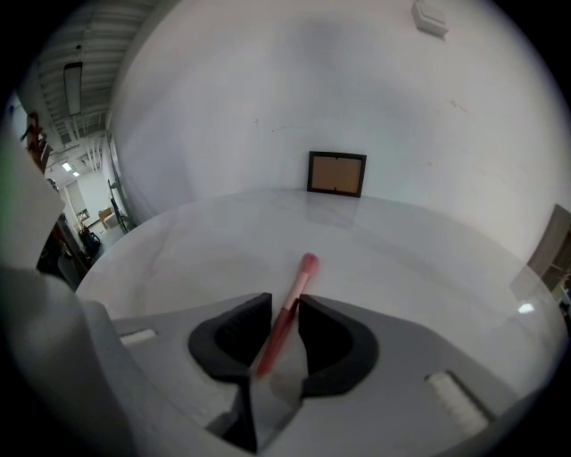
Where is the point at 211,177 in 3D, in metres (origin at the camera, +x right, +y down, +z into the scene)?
(-0.352, -0.230, 0.563)

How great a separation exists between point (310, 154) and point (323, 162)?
1.85 inches

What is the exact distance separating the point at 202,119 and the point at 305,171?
514mm

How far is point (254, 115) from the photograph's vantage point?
37.0 cm

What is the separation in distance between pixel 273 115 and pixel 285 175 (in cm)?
20.1

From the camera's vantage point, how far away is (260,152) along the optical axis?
1.407 ft

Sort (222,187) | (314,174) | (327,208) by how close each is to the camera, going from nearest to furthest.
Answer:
1. (327,208)
2. (314,174)
3. (222,187)

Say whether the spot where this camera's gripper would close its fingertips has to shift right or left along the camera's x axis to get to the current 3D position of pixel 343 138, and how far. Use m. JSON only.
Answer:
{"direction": "right", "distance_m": 0.171}

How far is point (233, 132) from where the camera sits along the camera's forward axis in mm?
423

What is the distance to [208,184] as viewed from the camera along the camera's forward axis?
59.2cm

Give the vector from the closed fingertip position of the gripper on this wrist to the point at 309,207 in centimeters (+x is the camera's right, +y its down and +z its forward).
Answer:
(6.2, -9.7, 20.7)

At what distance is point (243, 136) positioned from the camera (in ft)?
1.378

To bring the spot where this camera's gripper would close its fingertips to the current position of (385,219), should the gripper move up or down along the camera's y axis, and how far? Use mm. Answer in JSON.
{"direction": "up", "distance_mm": 69}

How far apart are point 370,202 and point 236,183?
0.495 m

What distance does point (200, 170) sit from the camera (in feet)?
1.870

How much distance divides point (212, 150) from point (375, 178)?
62.5 centimetres

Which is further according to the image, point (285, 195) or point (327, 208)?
point (285, 195)

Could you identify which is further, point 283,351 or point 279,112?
point 279,112

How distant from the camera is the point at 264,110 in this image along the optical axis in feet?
1.155

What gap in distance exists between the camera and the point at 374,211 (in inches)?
11.52

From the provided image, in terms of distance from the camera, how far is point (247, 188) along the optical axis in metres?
0.520

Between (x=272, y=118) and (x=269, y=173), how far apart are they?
0.185m

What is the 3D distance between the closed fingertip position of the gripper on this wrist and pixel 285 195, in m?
0.325

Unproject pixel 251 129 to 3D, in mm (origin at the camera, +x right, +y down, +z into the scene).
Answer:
(-120, -333, 399)

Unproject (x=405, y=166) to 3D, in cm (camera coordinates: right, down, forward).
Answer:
(34.4, -17.2, 29.1)

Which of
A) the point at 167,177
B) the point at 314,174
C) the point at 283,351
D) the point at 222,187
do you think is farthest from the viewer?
the point at 167,177

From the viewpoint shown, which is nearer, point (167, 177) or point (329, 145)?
point (329, 145)
